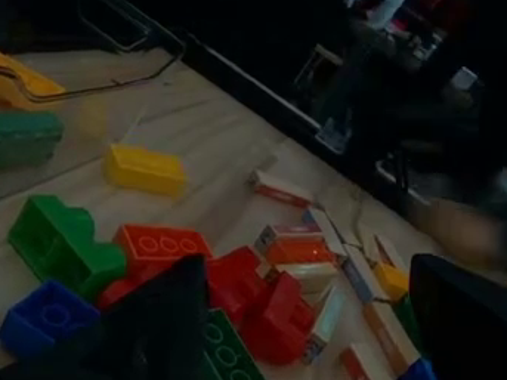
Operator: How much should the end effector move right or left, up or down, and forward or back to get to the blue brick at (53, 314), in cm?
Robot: left 12.0, down 8.4 and forward 11.0
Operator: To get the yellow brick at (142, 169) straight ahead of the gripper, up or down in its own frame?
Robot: down
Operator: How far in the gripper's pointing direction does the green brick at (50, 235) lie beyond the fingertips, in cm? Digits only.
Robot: 15.6
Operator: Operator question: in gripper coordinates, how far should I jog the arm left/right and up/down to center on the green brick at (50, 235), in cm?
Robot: left 13.8 and down 6.1
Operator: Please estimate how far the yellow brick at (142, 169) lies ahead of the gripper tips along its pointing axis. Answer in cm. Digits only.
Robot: 29.1
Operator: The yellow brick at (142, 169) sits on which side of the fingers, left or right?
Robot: left
